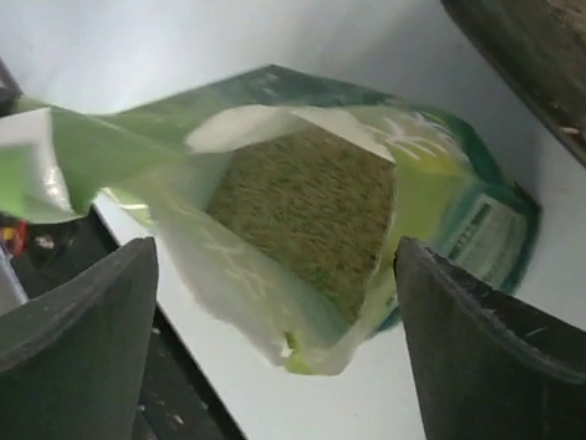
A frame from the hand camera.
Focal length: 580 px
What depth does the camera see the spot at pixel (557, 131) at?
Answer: 29.3 centimeters.
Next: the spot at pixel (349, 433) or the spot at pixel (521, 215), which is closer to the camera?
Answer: The spot at pixel (521, 215).
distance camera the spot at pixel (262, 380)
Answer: 45.8 centimeters.
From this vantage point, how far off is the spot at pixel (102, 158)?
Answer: 17.0 centimeters.
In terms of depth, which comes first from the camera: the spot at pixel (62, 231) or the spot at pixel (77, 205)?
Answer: The spot at pixel (77, 205).
